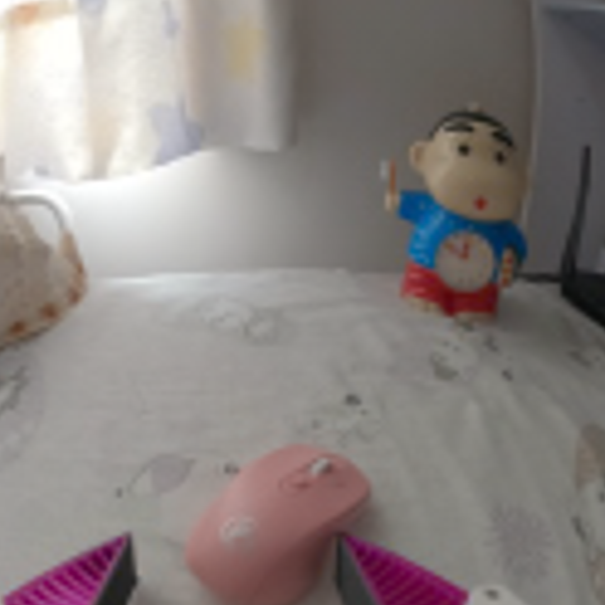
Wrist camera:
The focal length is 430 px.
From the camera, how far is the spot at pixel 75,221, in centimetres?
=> approx. 66 cm
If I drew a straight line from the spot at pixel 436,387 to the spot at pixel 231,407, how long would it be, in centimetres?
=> approx. 17 cm
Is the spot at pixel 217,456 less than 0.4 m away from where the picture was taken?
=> yes
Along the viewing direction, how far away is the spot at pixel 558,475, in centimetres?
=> approx. 25 cm
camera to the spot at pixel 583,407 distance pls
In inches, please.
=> approx. 13 in
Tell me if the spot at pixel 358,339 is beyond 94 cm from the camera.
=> no
